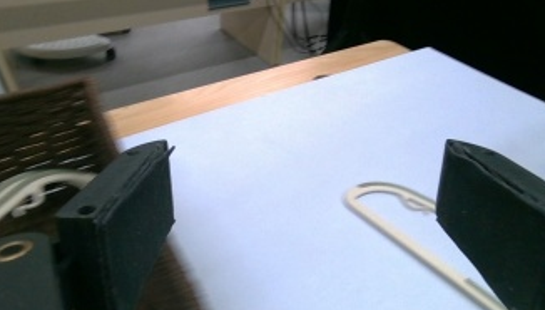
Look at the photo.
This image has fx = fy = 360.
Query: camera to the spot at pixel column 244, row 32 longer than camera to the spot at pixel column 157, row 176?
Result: yes
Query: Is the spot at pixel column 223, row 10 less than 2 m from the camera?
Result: yes
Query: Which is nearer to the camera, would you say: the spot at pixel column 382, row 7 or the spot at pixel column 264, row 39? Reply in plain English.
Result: Out of the spot at pixel column 382, row 7 and the spot at pixel column 264, row 39, closest to the camera is the spot at pixel column 382, row 7.
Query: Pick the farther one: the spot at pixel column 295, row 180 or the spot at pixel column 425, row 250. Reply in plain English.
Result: Of the pair the spot at pixel column 295, row 180 and the spot at pixel column 425, row 250, the one farther out is the spot at pixel column 295, row 180.
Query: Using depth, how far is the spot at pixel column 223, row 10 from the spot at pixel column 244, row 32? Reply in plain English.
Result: From the spot at pixel column 223, row 10 to the spot at pixel column 244, row 32 it is 0.4 m.
